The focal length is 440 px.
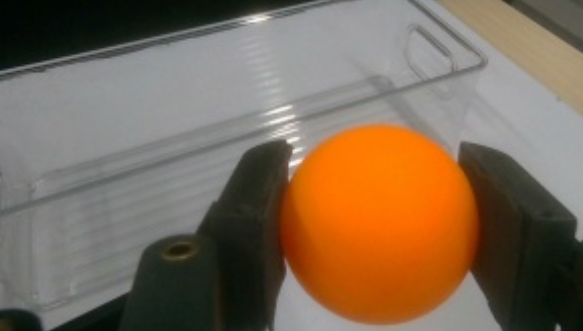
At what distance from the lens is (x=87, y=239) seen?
210 mm

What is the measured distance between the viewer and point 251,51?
0.909ft

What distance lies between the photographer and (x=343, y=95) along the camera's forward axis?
321 millimetres

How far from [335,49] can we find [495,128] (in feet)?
0.406

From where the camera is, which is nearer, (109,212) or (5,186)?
(109,212)

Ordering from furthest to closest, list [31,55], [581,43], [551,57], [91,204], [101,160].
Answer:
[581,43]
[31,55]
[551,57]
[101,160]
[91,204]

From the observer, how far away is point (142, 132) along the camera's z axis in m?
0.289

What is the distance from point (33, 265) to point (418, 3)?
255 mm

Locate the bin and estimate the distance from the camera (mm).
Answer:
(198, 105), 291 mm

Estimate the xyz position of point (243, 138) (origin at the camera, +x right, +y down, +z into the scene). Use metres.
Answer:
(-0.021, -0.012, 0.197)

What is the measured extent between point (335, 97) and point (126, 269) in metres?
0.177

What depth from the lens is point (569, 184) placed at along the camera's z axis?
0.258 m

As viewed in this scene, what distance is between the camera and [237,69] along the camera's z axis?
0.282 metres

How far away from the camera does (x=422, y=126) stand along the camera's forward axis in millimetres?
243

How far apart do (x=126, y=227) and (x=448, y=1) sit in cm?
39.7

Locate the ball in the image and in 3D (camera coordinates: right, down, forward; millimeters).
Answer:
[380,223], at (13, 9, 66)

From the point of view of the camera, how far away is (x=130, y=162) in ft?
0.940

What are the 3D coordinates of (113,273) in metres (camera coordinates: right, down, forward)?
(-0.090, 0.055, 0.235)

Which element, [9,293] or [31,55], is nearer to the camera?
[9,293]
